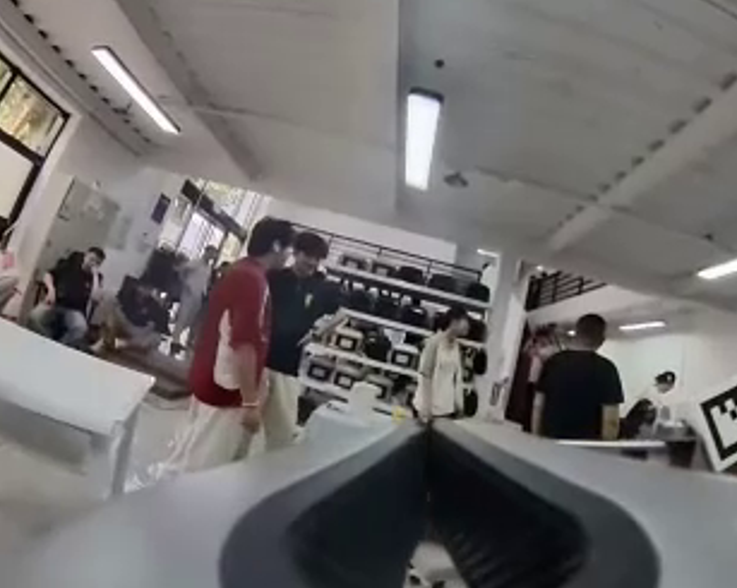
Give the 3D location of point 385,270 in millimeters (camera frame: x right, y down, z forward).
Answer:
(182, -262, 3967)

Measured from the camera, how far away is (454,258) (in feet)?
15.95

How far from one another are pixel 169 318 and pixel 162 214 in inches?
58.05

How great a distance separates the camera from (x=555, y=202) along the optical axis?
3170mm

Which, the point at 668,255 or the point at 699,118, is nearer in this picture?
the point at 699,118

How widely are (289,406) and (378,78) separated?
2276 millimetres

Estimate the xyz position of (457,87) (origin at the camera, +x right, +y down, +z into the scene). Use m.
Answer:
(0.572, -1.371, 2.117)

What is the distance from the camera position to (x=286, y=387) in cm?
228.0

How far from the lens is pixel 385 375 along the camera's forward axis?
3841 mm

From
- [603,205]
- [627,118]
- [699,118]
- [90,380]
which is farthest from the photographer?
[603,205]

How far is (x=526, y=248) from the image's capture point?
13.578 ft

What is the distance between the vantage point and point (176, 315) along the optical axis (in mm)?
5005

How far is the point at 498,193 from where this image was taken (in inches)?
133.01

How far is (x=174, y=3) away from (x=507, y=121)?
8.391 feet

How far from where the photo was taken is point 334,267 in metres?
3.92

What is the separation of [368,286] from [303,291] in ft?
5.29

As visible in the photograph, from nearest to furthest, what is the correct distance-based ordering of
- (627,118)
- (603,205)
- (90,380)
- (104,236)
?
(90,380) < (627,118) < (603,205) < (104,236)

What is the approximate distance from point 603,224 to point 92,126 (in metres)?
5.96

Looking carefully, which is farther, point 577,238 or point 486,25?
point 577,238

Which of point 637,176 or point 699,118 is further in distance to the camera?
point 637,176

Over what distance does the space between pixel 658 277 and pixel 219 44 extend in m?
5.54

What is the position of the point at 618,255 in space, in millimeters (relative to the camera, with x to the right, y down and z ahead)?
(3013, -409, 3768)

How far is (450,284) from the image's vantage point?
3.94 metres
